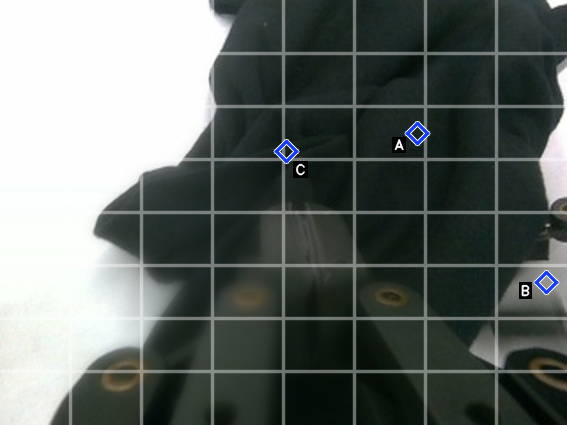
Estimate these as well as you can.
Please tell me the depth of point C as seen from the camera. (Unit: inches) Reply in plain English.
The z-distance from the camera to point C is 5.2 inches.
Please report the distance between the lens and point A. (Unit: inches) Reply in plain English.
In this image, the depth of point A is roughly 6.1 inches.
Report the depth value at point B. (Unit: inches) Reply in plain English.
Along the camera's viewing axis, point B is 7.5 inches out.
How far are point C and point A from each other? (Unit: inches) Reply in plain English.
The segment joining point C and point A has a length of 2.2 inches.
